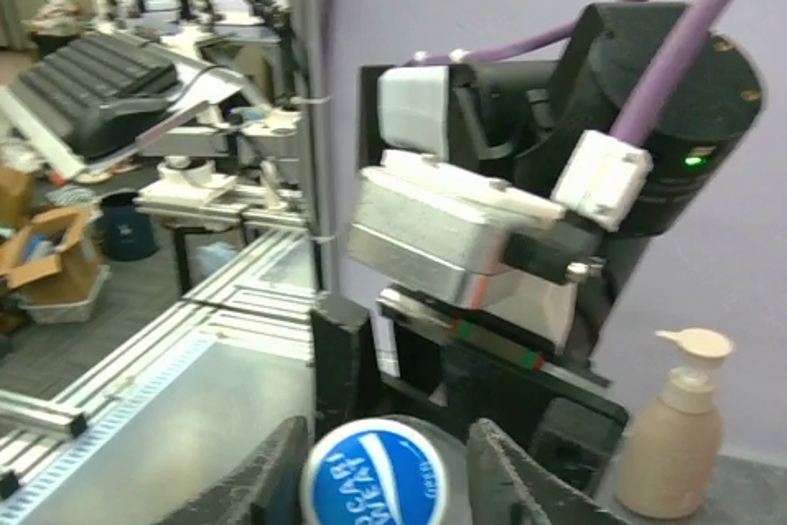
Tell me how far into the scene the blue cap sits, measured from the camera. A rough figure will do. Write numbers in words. thirteen centimetres
